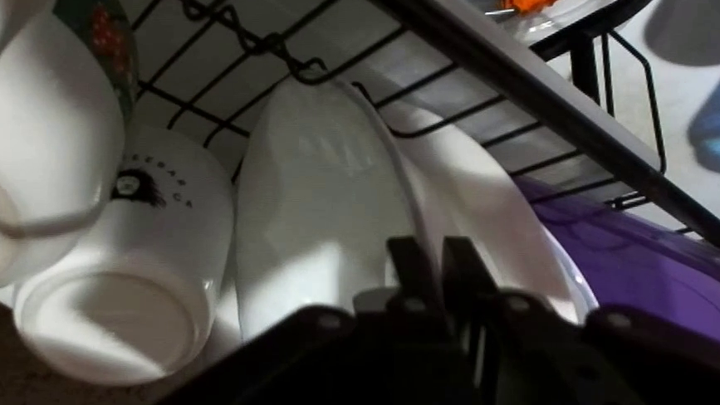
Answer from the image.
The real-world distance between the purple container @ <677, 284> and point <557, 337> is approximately 6.7 in.
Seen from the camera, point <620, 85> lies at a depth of 20.9 in.
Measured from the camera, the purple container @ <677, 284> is 10.1 in away.
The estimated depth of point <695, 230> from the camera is 10.5 in.
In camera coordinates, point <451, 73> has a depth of 7.4 in.
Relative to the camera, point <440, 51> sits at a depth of 6.9 in.
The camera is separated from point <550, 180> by 9.7 in.
